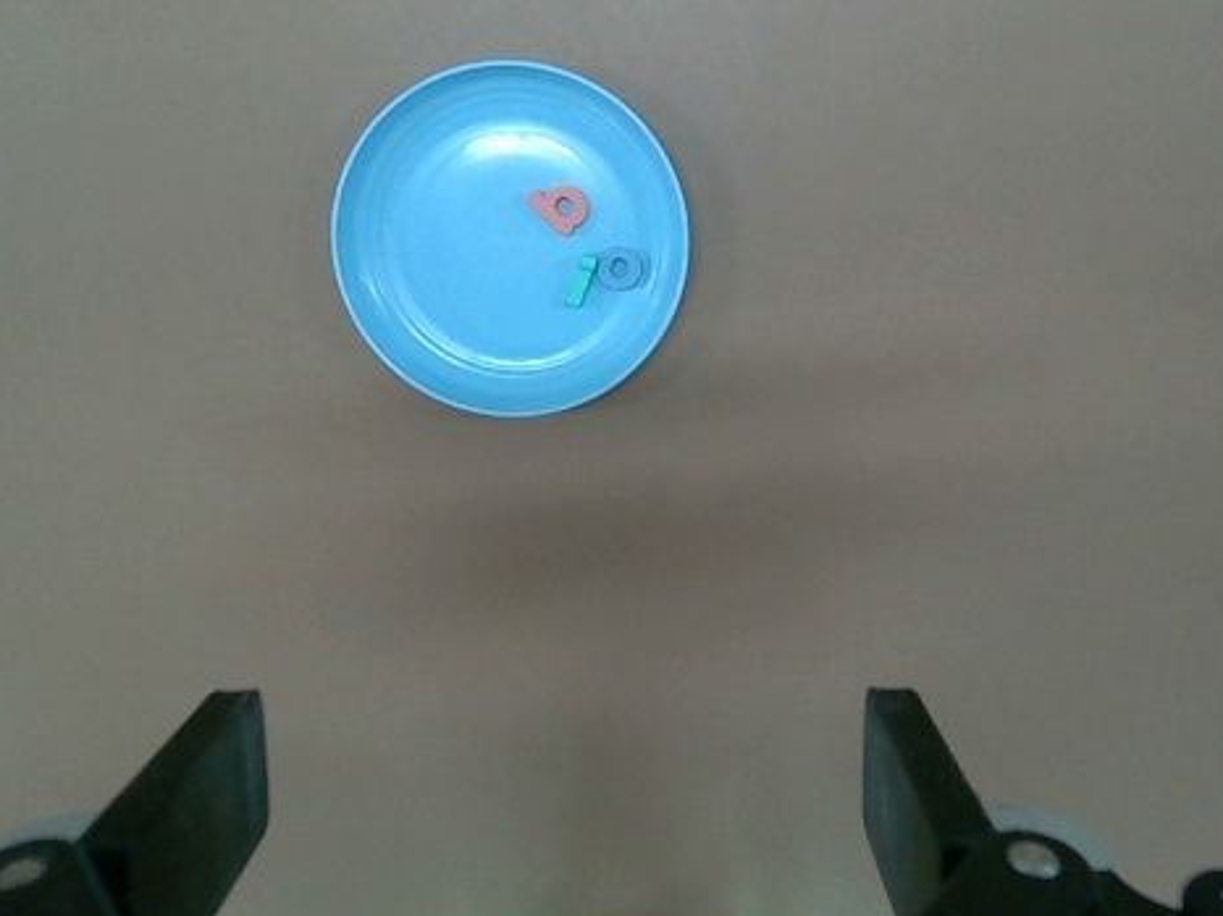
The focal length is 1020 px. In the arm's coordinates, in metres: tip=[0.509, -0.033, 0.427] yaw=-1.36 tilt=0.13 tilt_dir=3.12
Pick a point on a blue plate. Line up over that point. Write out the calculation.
Blue plate: at (415, 316)
Spot straight below the gripper: (637, 277)
Offset right in the image ≈ -0.127 m
Offset up in the image ≈ -0.021 m
Image right, in the arm's axes = (cos(yaw), sin(yaw)) = (cos(-1.36), sin(-1.36)) = (0.209, -0.978)
Image up, in the arm's axes = (-sin(yaw), cos(yaw)) = (0.978, 0.209)
Move = offset right * image right + offset up * image up = -0.127 * (0.209, -0.978) + (-0.021) * (0.978, 0.209) = (-0.047, 0.120) m
Goal = tip + move = (0.509, -0.033) + (-0.047, 0.120) = (0.462, 0.087) m
Length of the move = sqrt((-0.047)^2 + 0.120^2) = 0.129 m
Lined up before the move (within 0.02 m)? 0.129 >= 0.02, so no
